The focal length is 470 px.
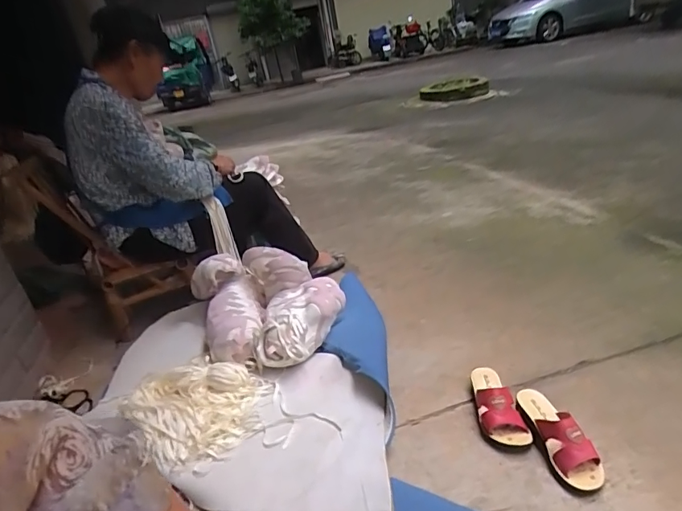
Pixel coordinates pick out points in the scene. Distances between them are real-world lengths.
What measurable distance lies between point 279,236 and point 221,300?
37.6cm

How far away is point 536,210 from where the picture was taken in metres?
1.969

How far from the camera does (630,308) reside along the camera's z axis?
1304mm

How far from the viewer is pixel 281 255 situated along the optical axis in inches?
51.35

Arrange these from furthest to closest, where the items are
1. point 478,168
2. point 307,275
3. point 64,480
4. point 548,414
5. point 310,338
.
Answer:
point 478,168 → point 307,275 → point 310,338 → point 548,414 → point 64,480

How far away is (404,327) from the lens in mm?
1336

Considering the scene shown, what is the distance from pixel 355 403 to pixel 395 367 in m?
0.188

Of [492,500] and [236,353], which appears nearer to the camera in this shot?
[492,500]

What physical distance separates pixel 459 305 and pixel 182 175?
85.7 centimetres

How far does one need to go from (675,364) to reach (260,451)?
3.167 ft

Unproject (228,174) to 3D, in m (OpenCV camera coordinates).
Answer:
(-0.345, -0.247, 1.429)

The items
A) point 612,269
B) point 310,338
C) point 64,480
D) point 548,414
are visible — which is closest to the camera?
point 64,480

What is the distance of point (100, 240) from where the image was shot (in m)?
1.318

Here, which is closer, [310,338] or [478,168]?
[310,338]

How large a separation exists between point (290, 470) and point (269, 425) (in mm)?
132

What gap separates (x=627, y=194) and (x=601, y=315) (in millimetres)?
953

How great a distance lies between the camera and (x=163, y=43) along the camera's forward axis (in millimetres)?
1224

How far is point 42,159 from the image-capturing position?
1.305 meters

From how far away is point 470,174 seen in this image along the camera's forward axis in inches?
96.21

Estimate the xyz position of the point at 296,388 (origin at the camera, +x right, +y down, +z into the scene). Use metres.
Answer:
(-0.108, 0.323, 1.136)

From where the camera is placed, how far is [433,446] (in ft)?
3.138

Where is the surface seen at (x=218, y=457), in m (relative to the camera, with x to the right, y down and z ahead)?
(-0.256, 0.422, 0.975)

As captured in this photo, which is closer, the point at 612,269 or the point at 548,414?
the point at 548,414
